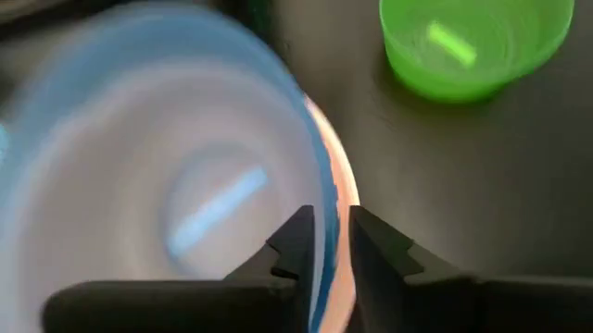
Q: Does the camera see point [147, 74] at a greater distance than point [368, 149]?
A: no
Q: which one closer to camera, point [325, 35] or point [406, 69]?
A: Point [406, 69], by the look of it.
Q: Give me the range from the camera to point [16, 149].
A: I'd estimate 148 millimeters.
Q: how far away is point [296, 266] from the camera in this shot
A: I'd estimate 63 millimeters.
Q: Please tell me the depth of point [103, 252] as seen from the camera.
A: Roughly 165 millimeters.
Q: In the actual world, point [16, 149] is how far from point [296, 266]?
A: Straight line: 167 millimeters.
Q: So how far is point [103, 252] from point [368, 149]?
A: My estimate is 188 millimeters.
